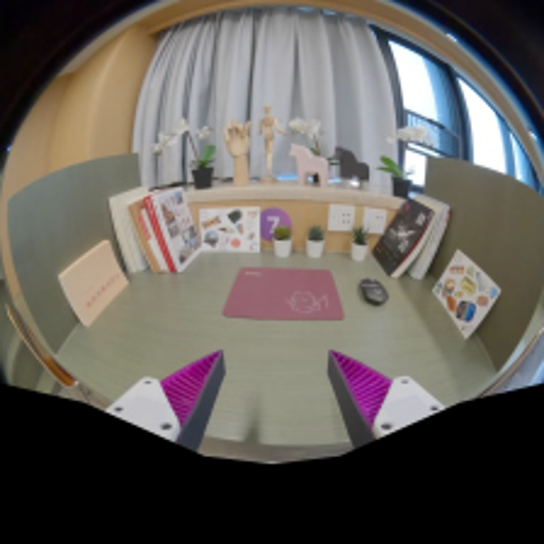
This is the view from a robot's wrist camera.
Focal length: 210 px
**Which of the two, point (x=416, y=397) or point (x=110, y=377), is further from the camera?**
point (x=110, y=377)

**How far are point (x=190, y=256) and point (x=350, y=239) from each other? In centimeters, please. Number only.**
54.5

**Does the camera see point (x=290, y=105) from a shorter distance than point (x=197, y=329)?**
Nope.

**How far does point (x=263, y=287) lie from the point of view of this shot? In centimeters, please. Number only.**
53.2

**Next, the distance between point (x=416, y=397) and point (x=110, y=377). In centimeters, please. Number only.**
44.7

**Tell me the distance from the camera to point (x=350, y=239). In centimeters, please. Number only.**
70.0

**Guess how far point (x=190, y=256) is from the lens. In centimeters, please. Number only.**
66.0

